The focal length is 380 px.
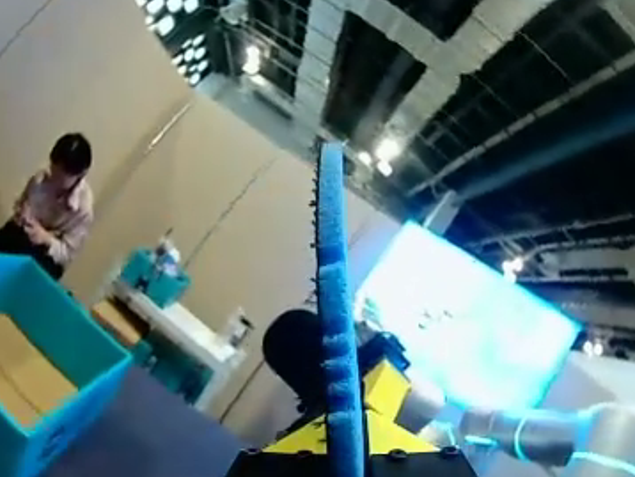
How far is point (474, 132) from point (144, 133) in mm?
4303

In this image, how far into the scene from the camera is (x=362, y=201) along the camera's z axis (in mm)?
2358

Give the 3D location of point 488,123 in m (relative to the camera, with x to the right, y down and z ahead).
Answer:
(2.273, -1.614, 4.556)

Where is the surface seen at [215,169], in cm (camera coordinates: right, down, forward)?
(-69.6, -47.3, 246.2)

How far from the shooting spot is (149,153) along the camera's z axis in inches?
98.20

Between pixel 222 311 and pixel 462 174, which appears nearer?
pixel 222 311

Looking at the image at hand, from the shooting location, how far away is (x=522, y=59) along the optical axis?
11.289 feet

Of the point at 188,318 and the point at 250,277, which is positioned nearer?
the point at 188,318

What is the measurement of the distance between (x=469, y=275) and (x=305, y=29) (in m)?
4.979

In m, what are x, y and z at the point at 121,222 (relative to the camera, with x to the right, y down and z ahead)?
(-1.378, -0.134, 2.382)

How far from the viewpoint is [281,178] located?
2.437 meters

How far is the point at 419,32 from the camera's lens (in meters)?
3.928

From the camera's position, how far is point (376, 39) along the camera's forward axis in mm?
4670

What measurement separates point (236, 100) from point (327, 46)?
2.282m

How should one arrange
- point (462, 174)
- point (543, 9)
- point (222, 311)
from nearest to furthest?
1. point (222, 311)
2. point (543, 9)
3. point (462, 174)

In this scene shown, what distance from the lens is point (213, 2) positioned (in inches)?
214.68

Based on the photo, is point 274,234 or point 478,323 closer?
point 478,323

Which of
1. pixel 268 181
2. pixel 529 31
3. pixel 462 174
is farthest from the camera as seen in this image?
pixel 462 174

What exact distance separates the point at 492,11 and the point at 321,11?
2.511 metres

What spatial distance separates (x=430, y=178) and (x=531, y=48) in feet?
10.777

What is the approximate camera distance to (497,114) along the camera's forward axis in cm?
433.8

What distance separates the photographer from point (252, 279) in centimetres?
228.5

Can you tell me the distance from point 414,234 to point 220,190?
51.35 inches
